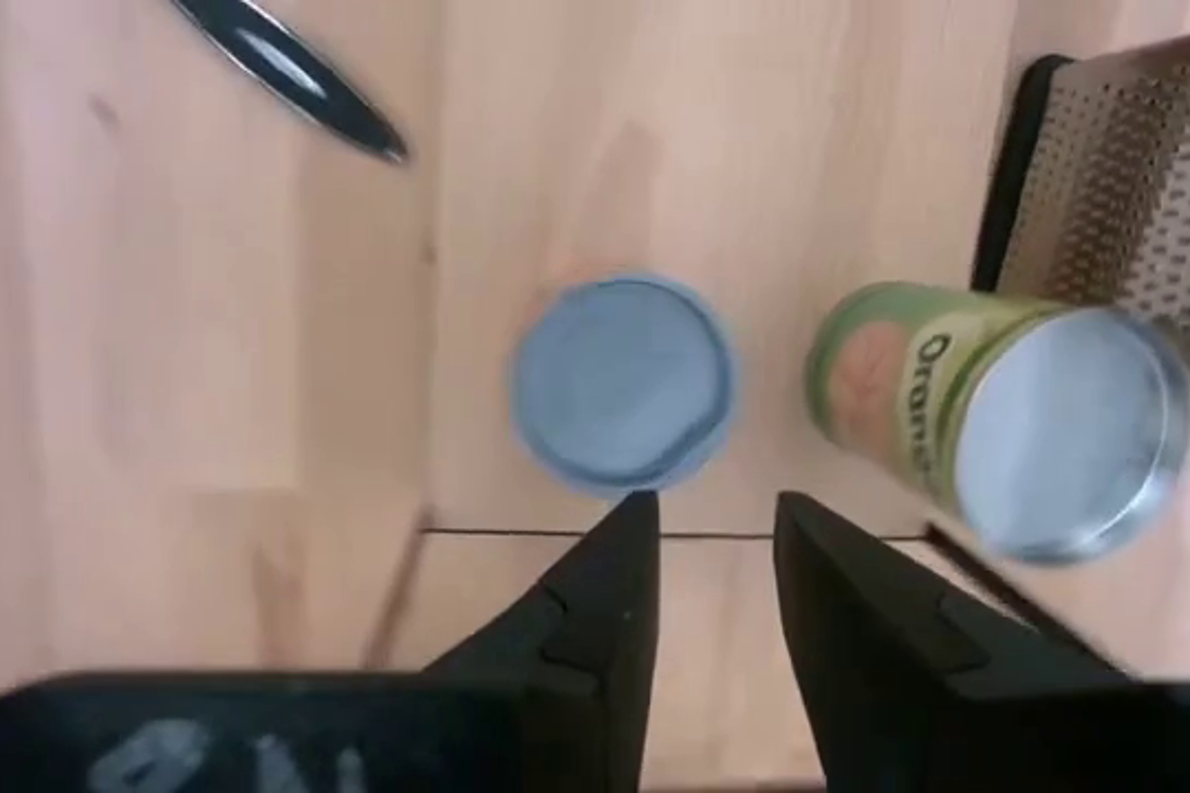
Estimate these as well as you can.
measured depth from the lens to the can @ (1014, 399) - 176 millimetres.
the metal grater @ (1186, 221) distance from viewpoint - 233 millimetres.
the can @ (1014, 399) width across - 66 millimetres.
